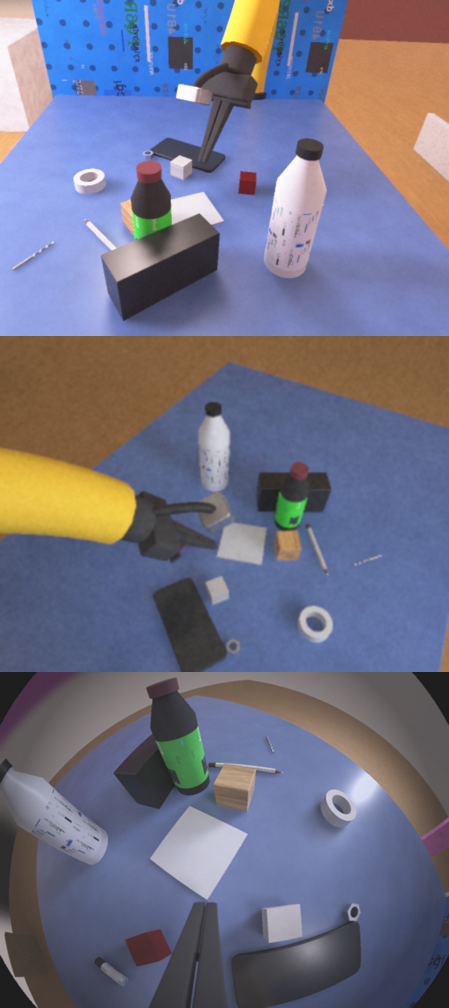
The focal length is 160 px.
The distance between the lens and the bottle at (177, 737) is 12.6cm.
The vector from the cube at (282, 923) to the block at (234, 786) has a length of 13.8cm.
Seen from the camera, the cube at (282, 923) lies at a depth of 11.0cm.
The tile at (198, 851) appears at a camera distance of 17.1cm.
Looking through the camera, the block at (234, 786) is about 15.8cm away.
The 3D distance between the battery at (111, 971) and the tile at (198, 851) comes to 19.5cm.
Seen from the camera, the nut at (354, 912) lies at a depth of 12.2cm.
